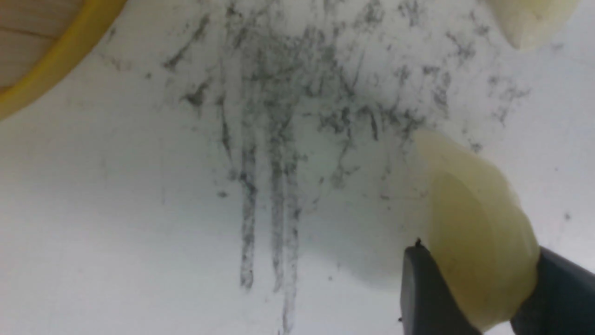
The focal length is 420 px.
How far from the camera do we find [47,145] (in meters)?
0.129

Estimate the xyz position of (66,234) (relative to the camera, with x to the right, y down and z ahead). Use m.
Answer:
(-0.076, 0.019, 0.135)

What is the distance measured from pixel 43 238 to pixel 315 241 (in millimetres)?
87

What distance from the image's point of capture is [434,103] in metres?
0.121

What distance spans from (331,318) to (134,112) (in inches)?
3.49

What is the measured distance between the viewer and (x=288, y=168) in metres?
0.127

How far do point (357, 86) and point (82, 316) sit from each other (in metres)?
0.116

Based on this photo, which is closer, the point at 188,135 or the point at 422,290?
the point at 422,290

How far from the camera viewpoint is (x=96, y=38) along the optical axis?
121 millimetres

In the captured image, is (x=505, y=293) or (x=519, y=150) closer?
(x=505, y=293)

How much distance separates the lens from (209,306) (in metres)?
0.138

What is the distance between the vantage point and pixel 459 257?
10.6cm

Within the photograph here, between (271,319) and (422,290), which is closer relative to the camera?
(422,290)

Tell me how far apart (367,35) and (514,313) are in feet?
0.269

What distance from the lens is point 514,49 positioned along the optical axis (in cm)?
11.7

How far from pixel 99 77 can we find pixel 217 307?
8.0cm

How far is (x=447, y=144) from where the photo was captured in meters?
0.121

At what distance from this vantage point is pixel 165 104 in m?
0.125

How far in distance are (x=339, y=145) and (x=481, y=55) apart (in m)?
0.047

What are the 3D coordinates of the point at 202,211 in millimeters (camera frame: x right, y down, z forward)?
(-32, 11, 131)

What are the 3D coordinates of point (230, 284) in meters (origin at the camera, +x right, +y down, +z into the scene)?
(-0.025, 0.035, 0.136)
